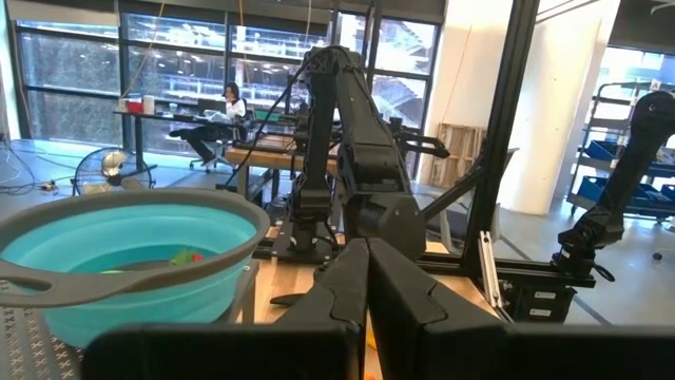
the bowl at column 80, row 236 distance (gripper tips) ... 32 cm
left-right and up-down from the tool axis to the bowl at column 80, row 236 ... 25 cm left, 9 cm down
